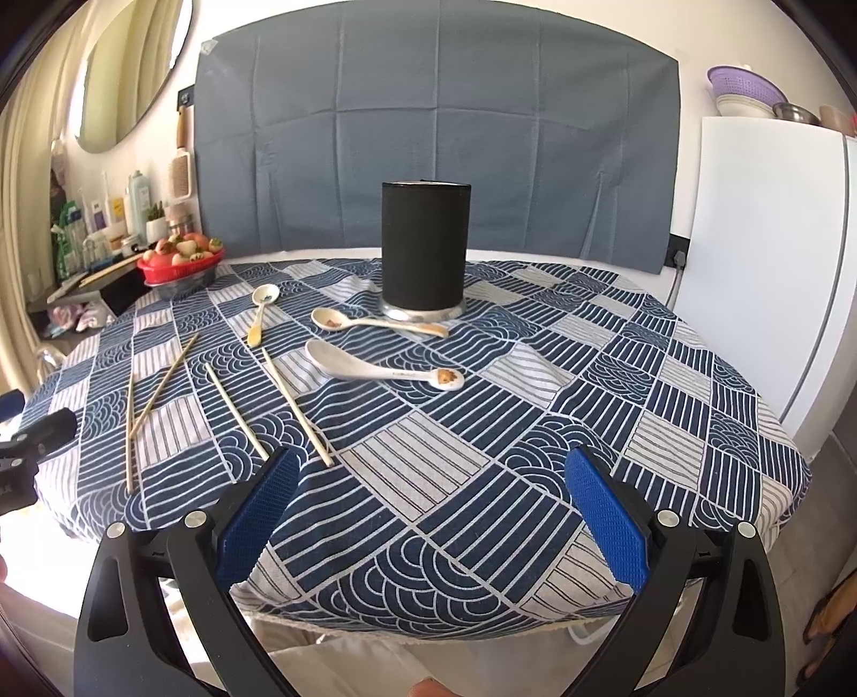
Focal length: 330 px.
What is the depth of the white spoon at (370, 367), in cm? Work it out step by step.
Physical size ≈ 13.3 cm
Opposite edges: (306, 353), (460, 388)
Apparent size = √((460 − 306)² + (388 − 353)²) = 158 px
Depth = focal length × physical size ÷ apparent size = 330 × 13.3 ÷ 158 = 27.8 cm
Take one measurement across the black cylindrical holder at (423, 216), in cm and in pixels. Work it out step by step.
Physical size ≈ 9.9 cm
Opposite edges: (382, 249), (465, 253)
Apparent size = √((465 − 382)² + (253 − 249)²) = 83 px
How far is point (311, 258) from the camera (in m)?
0.614
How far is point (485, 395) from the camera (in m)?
0.274
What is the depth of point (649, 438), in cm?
22.3
